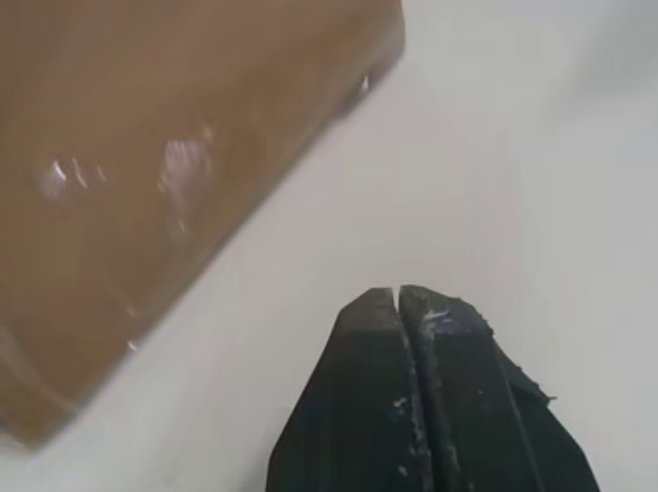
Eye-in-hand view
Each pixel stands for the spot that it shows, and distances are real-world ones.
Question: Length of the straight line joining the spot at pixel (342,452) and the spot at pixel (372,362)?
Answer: ~1.3 centimetres

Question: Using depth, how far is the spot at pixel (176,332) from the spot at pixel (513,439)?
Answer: ~13.2 centimetres

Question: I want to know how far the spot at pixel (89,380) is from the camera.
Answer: ~16.6 centimetres

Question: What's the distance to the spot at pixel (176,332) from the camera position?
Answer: ~18.1 centimetres

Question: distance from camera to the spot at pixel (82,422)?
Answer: ~16.3 centimetres

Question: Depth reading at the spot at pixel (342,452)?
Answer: ~6.2 centimetres

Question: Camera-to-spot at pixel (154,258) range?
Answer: ~17.0 centimetres

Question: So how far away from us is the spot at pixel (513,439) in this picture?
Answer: ~6.4 centimetres

